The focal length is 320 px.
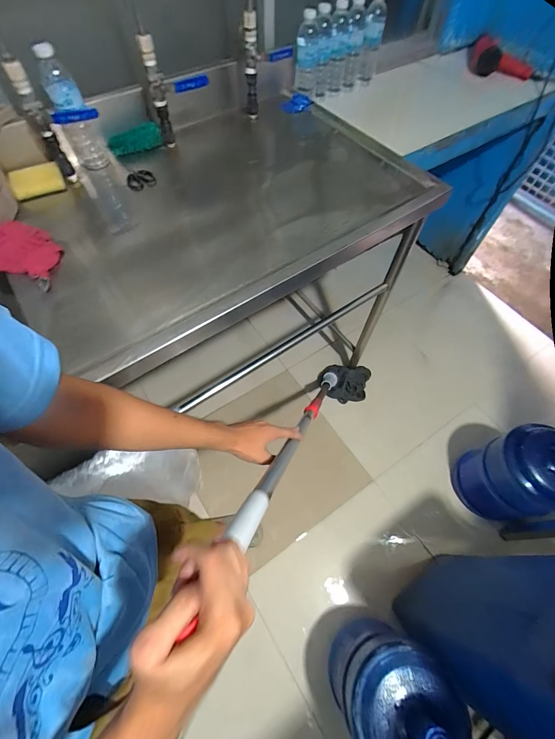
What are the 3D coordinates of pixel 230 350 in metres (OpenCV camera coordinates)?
(-0.229, -0.091, 1.565)

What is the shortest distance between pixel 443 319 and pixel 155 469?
4.751 ft

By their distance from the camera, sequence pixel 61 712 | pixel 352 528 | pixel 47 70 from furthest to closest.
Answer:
pixel 352 528
pixel 47 70
pixel 61 712

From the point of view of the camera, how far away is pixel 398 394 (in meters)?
1.47

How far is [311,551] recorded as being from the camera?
1.14 m

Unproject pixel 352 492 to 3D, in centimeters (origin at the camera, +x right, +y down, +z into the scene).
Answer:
(27.4, 45.3, 118.9)

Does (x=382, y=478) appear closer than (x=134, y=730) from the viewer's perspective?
No

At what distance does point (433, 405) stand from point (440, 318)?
0.46 metres

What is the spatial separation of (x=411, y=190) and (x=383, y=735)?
1.15m

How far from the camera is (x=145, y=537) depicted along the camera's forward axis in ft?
1.47

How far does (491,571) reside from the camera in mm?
762

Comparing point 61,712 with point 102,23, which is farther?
point 102,23

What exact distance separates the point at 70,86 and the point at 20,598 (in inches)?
33.49

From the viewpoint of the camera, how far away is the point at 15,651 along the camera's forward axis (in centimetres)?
23.1

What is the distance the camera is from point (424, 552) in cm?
115.9

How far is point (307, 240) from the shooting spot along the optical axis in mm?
647

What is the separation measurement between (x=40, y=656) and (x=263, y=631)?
3.288 feet

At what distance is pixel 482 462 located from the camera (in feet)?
3.64

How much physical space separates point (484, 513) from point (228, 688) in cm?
96.7

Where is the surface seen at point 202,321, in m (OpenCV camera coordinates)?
(-0.127, -0.081, 0.551)

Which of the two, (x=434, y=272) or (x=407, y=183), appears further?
(x=434, y=272)

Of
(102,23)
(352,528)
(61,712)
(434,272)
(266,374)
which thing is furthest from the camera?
(434,272)

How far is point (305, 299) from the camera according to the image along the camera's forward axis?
1.50 meters
